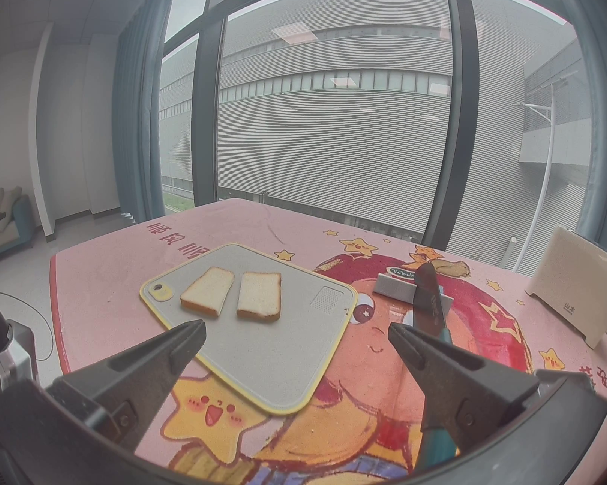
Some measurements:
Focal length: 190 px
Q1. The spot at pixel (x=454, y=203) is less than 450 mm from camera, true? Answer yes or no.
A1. No.

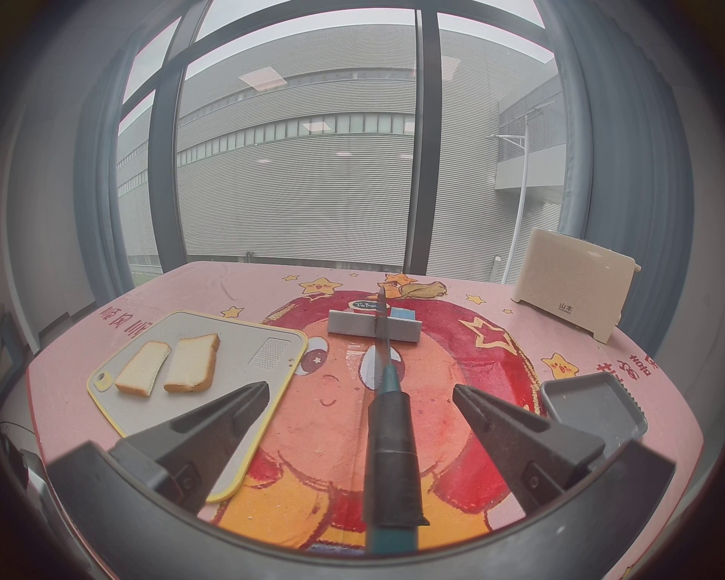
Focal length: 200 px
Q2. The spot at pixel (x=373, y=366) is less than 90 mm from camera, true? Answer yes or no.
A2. No.

